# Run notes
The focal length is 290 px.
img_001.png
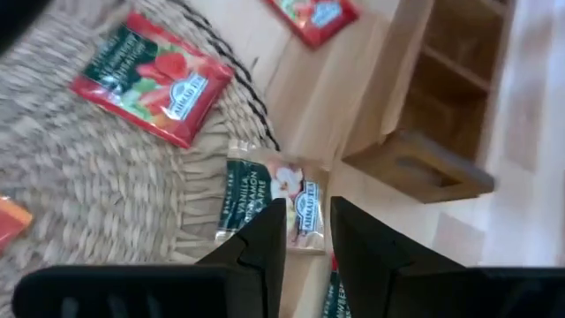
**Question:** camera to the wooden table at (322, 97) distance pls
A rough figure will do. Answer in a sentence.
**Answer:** From where the picture was taken, the wooden table at (322, 97) is about 221 mm away.

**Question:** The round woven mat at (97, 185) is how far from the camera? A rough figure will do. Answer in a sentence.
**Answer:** From the lens, the round woven mat at (97, 185) is about 163 mm away.

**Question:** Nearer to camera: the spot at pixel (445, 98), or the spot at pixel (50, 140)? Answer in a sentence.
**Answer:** Looking at the spot at pixel (445, 98) and the spot at pixel (50, 140), the camera sits closer to the spot at pixel (50, 140).

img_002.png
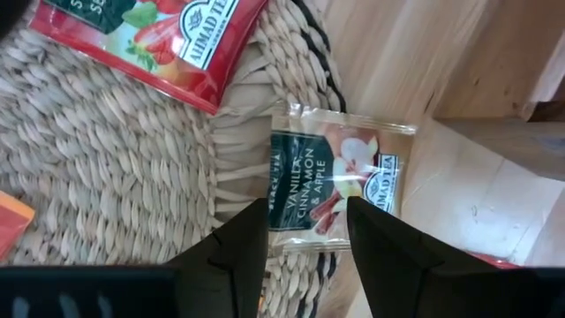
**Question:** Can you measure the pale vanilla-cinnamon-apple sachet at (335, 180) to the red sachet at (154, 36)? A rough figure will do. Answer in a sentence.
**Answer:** The actual distance between the pale vanilla-cinnamon-apple sachet at (335, 180) and the red sachet at (154, 36) is close to 96 mm.

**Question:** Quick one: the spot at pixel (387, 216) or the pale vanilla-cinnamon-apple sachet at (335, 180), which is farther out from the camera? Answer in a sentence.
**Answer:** In terms of distance to the camera, between the pale vanilla-cinnamon-apple sachet at (335, 180) and the spot at pixel (387, 216) the larger belongs to the pale vanilla-cinnamon-apple sachet at (335, 180).

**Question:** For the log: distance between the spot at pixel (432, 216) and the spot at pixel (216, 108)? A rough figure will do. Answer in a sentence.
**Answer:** The straight-line distance between the spot at pixel (432, 216) and the spot at pixel (216, 108) is 124 mm.

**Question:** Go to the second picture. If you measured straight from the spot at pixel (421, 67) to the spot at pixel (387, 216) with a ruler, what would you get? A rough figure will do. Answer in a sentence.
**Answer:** A straight line from the spot at pixel (421, 67) to the spot at pixel (387, 216) would be 92 mm long.

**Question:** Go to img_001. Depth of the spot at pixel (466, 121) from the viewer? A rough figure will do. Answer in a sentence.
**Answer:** Looking through the camera, the spot at pixel (466, 121) is about 210 mm away.

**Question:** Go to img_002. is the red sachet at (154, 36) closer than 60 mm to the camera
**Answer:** no

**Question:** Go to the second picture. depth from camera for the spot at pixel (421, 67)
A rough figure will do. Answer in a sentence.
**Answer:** Seen from the camera, the spot at pixel (421, 67) lies at a depth of 141 mm.

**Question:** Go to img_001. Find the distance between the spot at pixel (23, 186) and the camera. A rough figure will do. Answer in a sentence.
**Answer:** From where the picture was taken, the spot at pixel (23, 186) is about 153 mm away.

